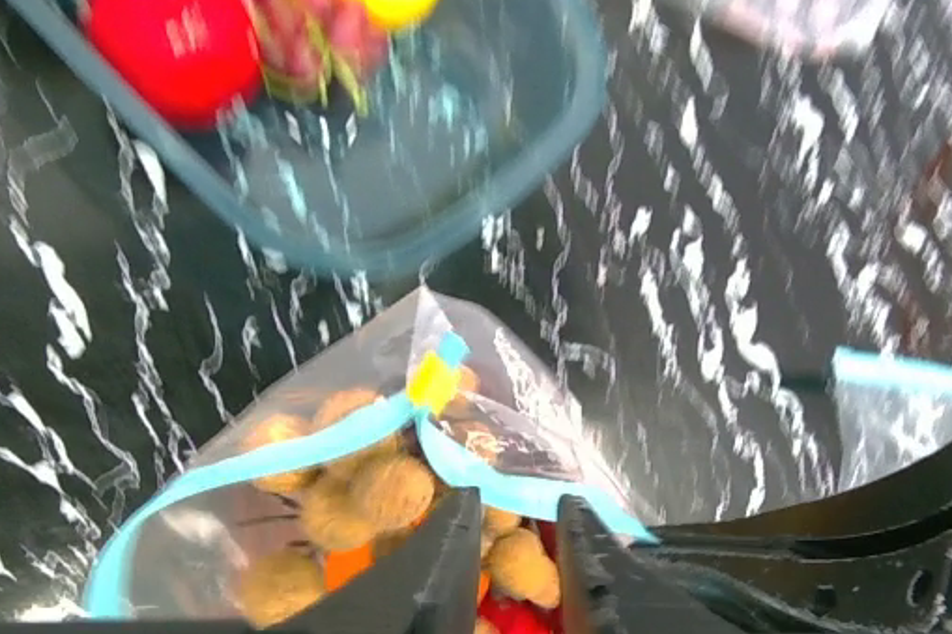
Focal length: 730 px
Operator: Side of the blue fruit bowl @ (485, 96) with respect to the end effector: left or right?
Robot: left
Operator: Project the fingertip-to-blue fruit bowl @ (485, 96) vector onto the approach axis: how long is it?
Robot: about 38.6cm
